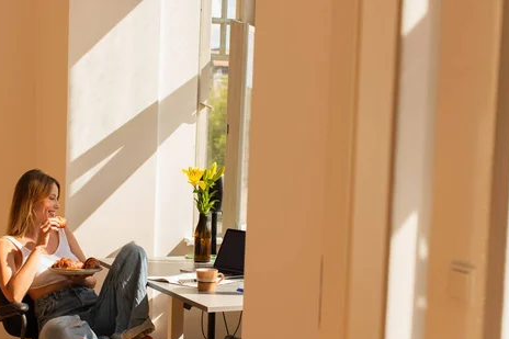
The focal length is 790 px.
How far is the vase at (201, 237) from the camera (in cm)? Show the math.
Endpoints: (202, 213), (201, 263)
True span ≈ 26.8 cm
Span in the image = √((202 - 201)² + (263 - 213)²) = 50 px
Distance from the camera = focal length × true span / span in the image = 790 × 26.8 / 50 = 423.4 cm
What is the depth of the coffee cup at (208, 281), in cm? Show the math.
Endpoints: (196, 277), (224, 277)
True span ≈ 12.5 cm
Span in the image = 224 - 196 = 28 px
Distance from the camera = focal length × true span / span in the image = 790 × 12.5 / 28 = 352.7 cm
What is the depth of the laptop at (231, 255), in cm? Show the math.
Endpoints: (232, 228), (227, 276)
True span ≈ 24.5 cm
Span in the image = √((232 - 227)² + (276 - 228)²) = 48 px
Distance from the camera = focal length × true span / span in the image = 790 × 24.5 / 48 = 403.2 cm
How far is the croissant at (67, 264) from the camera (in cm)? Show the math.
Endpoints: (53, 264), (83, 266)
True span ≈ 13.4 cm
Span in the image = √((83 - 53)² + (266 - 264)²) = 30 px
Distance from the camera = focal length × true span / span in the image = 790 × 13.4 / 30 = 352.9 cm
